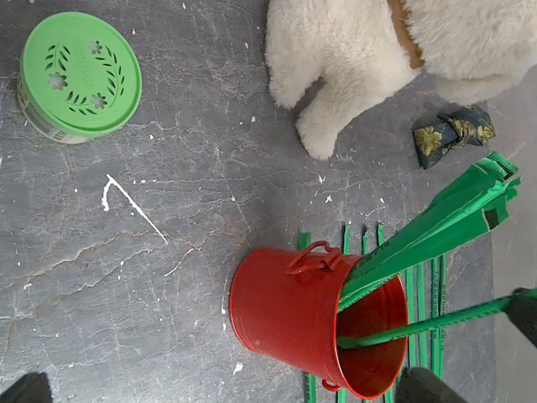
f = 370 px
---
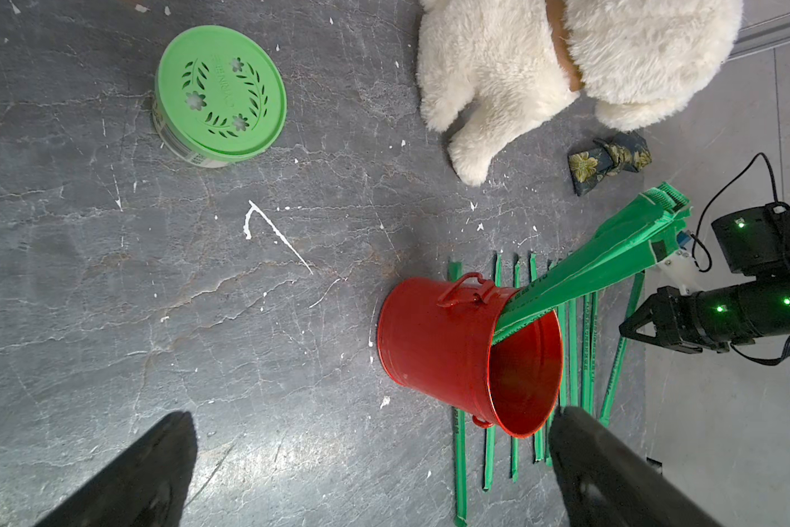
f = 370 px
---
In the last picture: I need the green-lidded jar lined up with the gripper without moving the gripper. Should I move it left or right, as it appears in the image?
right
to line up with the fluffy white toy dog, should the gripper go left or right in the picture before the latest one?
right
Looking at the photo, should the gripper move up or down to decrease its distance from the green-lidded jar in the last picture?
up
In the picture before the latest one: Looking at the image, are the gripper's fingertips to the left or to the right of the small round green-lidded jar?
right
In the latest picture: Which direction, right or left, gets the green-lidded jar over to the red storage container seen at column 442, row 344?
right
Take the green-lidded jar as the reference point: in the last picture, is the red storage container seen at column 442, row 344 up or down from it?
down
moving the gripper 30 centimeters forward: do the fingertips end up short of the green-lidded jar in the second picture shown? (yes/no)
no
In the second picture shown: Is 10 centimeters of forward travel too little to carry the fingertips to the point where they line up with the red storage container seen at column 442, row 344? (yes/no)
yes
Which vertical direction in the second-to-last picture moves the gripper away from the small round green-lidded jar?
down
